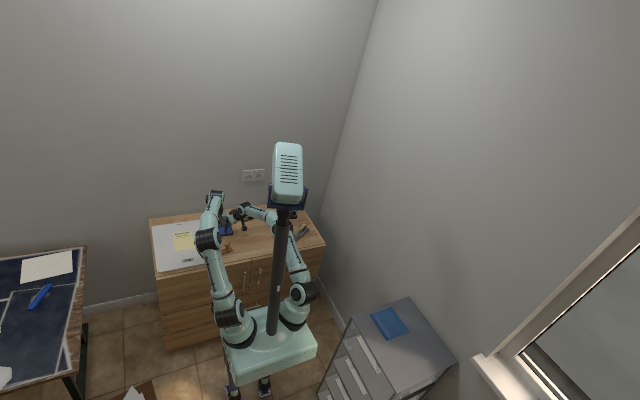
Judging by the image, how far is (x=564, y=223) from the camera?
108.5 centimetres

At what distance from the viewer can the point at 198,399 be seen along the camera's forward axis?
196.0 cm

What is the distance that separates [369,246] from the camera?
2083 millimetres

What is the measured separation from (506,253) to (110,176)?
6.292 ft

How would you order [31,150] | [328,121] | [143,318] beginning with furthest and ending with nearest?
[143,318] → [328,121] → [31,150]

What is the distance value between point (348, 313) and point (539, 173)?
5.523ft

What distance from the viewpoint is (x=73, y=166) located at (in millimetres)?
1591

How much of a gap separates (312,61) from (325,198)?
3.460 feet

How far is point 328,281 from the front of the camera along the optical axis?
103.96 inches

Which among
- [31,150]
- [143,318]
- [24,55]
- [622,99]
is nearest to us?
[622,99]

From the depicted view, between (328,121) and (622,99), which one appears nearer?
(622,99)

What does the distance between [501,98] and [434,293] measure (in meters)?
0.958

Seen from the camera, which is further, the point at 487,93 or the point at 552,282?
the point at 487,93

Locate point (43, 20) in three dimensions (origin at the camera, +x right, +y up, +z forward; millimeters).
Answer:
(-1050, 682, 1226)

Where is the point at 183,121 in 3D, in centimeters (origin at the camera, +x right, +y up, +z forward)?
(-71.5, 41.1, 169.1)

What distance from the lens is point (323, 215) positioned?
2587mm

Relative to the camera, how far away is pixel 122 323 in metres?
2.223

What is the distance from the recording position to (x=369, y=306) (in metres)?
2.160

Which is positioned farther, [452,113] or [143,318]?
[143,318]

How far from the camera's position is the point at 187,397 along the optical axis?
195.6 centimetres

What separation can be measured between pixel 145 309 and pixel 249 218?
1.059 m

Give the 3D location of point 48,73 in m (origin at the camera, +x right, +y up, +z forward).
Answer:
(-1.117, 0.521, 1.329)

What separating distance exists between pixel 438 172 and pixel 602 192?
0.629m
